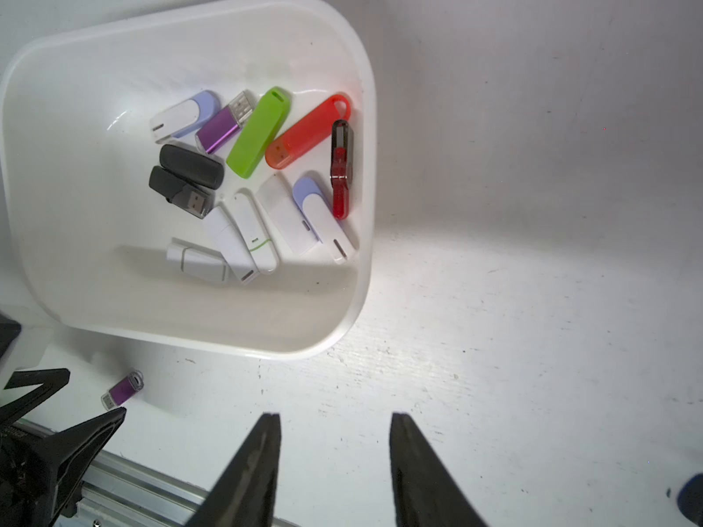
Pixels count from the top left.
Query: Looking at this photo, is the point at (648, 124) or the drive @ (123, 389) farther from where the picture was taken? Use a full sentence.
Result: Of the point at (648, 124) and the drive @ (123, 389), the one sitting further away is the drive @ (123, 389).
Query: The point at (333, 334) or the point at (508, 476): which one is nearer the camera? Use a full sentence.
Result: Of the point at (508, 476) and the point at (333, 334), the one nearer the lens is the point at (333, 334).
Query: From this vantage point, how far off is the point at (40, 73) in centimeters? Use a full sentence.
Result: The point at (40, 73) is at a depth of 17.4 cm.
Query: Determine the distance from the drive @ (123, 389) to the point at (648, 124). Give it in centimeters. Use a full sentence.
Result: Between the drive @ (123, 389) and the point at (648, 124), the distance is 41.5 cm.
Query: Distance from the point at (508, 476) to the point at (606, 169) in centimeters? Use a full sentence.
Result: The estimated distance from the point at (508, 476) to the point at (606, 169) is 18.5 cm.
